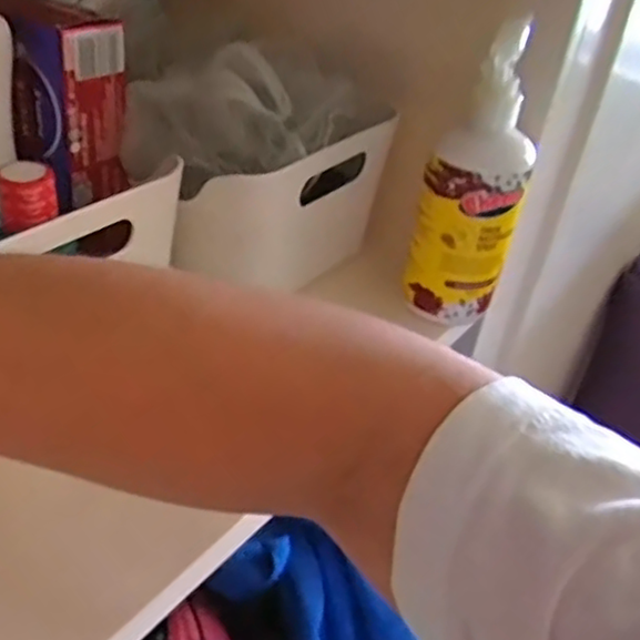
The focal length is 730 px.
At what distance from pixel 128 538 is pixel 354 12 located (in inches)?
20.20

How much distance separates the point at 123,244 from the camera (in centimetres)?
36.8

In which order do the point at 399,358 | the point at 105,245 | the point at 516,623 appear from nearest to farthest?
the point at 516,623
the point at 399,358
the point at 105,245

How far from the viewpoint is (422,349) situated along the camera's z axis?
244mm

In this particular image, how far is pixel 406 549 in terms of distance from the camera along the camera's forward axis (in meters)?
0.220

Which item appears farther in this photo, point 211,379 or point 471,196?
point 471,196

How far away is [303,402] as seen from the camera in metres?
0.221

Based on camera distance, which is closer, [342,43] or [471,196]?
[471,196]

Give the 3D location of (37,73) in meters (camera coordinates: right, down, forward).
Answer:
(-0.142, -0.123, 0.362)

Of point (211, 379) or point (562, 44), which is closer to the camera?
point (211, 379)

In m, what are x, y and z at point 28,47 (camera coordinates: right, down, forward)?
(-0.143, -0.134, 0.356)

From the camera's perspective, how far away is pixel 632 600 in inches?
7.76

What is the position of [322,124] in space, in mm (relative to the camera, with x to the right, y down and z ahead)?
(1, -124, 468)

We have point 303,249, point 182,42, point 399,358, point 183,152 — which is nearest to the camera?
point 399,358

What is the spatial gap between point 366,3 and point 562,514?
1.776 ft

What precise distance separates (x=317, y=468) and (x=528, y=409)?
0.068 metres

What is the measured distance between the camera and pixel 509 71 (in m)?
0.385

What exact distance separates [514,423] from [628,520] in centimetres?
4.1

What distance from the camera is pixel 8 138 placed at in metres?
0.372

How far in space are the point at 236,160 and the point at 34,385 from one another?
0.222m

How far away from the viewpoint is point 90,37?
0.358m

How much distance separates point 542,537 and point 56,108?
30.5 centimetres

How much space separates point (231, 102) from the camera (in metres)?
0.396
